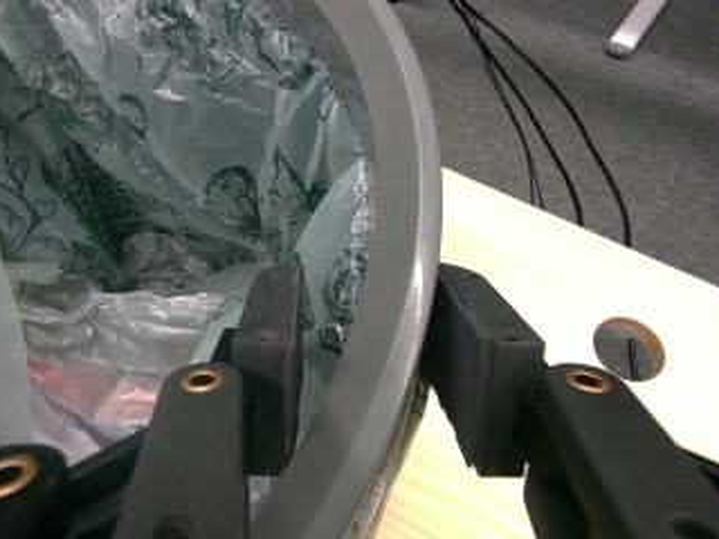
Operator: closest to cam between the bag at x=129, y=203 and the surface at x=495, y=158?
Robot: It looks like the bag at x=129, y=203 is nearer.
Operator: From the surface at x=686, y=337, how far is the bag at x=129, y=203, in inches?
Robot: Approximately 15.6 in.
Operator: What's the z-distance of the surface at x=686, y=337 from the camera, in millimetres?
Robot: Its depth is about 379 mm.
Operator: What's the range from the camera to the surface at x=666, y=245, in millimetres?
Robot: Somewhere near 1157 mm.
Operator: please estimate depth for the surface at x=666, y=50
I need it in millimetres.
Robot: It's about 1464 mm away.
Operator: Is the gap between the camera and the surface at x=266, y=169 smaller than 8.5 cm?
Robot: No
